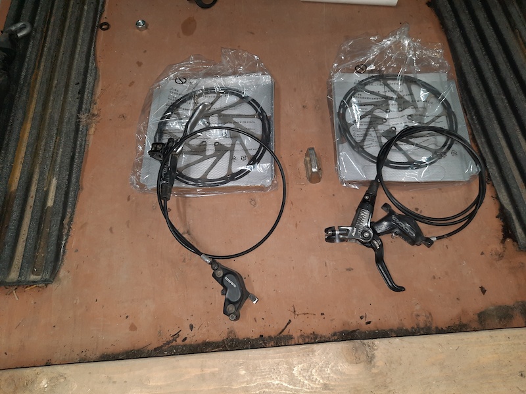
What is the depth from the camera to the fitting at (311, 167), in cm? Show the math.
Opposite edges: (309, 147), (315, 183)
True span parallel to the image plane ≈ 6.1 cm
Span in the image = √((315 − 309)² + (183 − 147)²) = 36 px
Focal length ≈ 380 px
Depth = focal length × true span ÷ span in the image = 380 × 6.1 ÷ 36 = 64.4 cm
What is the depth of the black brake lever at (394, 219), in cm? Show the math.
Opposite edges: (469, 143), (376, 267)
True span parallel to the image plane ≈ 24.1 cm
Span in the image = √((469 − 376)² + (267 − 143)²) = 155 px
Depth = focal length × true span ÷ span in the image = 380 × 24.1 ÷ 155 = 59.1 cm
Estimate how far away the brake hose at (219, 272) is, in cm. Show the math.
Opposite edges: (153, 143), (257, 301)
True span parallel to the image plane ≈ 29.4 cm
Span in the image = √((257 − 153)² + (301 − 143)²) = 189 px
Depth = focal length × true span ÷ span in the image = 380 × 29.4 ÷ 189 = 59.1 cm
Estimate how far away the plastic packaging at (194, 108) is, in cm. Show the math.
Opposite edges: (223, 48), (223, 193)
True span parallel to the image plane ≈ 25.7 cm
Span in the image = 193 − 48 = 145 px
Depth = focal length × true span ÷ span in the image = 380 × 25.7 ÷ 145 = 67.4 cm
